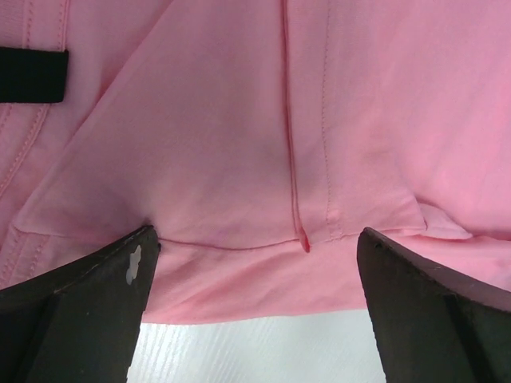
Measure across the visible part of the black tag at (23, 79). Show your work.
Physical size ≈ 1.6 cm
Endpoints: (23, 103), (24, 49)
Apparent size = √((24 − 23)² + (103 − 49)²) = 54 px
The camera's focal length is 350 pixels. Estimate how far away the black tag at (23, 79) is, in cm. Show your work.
Depth = focal length × physical size ÷ apparent size = 350 × 1.6 ÷ 54 = 10.4 cm
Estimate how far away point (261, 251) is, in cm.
17.9
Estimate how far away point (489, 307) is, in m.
0.066
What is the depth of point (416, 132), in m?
0.188
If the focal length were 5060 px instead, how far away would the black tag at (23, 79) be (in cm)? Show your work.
Depth = focal length × physical size ÷ apparent size = 5060 × 1.6 ÷ 54 = 149.9 cm
